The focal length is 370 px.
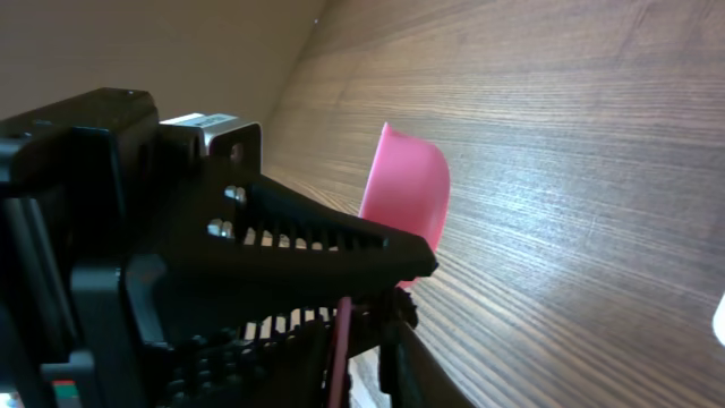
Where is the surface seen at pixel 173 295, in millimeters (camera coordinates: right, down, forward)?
(-37, 18, 73)

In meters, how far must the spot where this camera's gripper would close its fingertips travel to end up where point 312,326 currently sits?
0.016

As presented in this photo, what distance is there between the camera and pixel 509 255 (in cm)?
26.3

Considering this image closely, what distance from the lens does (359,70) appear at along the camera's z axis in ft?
1.768

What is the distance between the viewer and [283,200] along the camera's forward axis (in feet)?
0.380

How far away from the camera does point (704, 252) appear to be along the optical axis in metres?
0.186

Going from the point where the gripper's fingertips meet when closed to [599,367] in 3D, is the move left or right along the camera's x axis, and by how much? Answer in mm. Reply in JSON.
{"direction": "right", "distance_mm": 133}

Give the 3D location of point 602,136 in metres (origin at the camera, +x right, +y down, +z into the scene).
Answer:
(0.164, -0.045, 0.245)

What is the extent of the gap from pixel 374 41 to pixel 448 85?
21.1 cm

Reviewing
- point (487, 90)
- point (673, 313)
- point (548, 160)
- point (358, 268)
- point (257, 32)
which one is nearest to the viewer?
point (358, 268)

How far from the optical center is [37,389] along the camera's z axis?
0.249ft

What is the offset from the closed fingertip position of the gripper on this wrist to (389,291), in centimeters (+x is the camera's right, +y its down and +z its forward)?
(1.0, -0.5, 2.8)

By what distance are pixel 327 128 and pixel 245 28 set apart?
0.313 metres

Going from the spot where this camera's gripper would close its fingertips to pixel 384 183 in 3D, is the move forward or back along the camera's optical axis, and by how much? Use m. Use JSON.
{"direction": "forward", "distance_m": 0.034}

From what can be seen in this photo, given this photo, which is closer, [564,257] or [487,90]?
[564,257]

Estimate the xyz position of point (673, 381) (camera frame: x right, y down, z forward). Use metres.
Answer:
(0.153, 0.087, 0.177)

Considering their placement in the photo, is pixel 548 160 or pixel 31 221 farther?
pixel 548 160

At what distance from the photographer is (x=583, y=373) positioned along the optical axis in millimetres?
204

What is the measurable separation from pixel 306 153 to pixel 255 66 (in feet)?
0.893

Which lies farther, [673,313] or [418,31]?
[418,31]

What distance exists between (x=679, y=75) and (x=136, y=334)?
304mm

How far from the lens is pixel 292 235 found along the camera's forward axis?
115 mm

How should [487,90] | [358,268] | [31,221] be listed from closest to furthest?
[31,221] → [358,268] → [487,90]

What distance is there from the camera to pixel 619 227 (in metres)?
0.218

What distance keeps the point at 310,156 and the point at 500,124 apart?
1.012ft

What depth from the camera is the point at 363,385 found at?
12.59 inches

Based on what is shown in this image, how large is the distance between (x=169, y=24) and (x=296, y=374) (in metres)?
0.731
